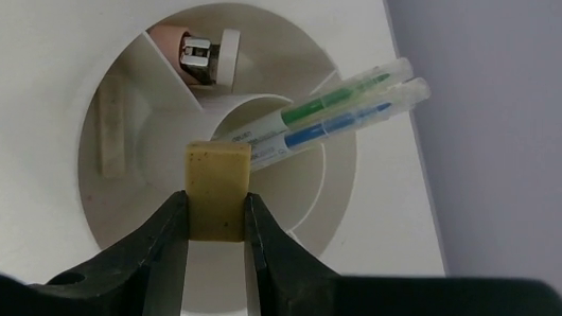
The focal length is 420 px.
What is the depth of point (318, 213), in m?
0.234
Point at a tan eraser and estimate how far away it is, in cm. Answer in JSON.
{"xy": [217, 186], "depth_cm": 13.7}
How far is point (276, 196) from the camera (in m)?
0.202
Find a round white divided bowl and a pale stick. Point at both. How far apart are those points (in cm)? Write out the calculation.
Round white divided bowl: at (302, 57), depth ≈ 22.4 cm
Pale stick: at (108, 125), depth ≈ 23.7 cm
Gap across the image ≈ 11.4 cm
Depth gap = 23.7 - 22.4 = 1.3 cm
Total distance = sqrt(gap across the image^2 + depth gap^2) = sqrt(11.4^2 + 1.3^2) = 11.5 cm
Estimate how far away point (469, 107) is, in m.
0.379
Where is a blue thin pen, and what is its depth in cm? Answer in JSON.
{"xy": [316, 130], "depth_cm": 16.9}
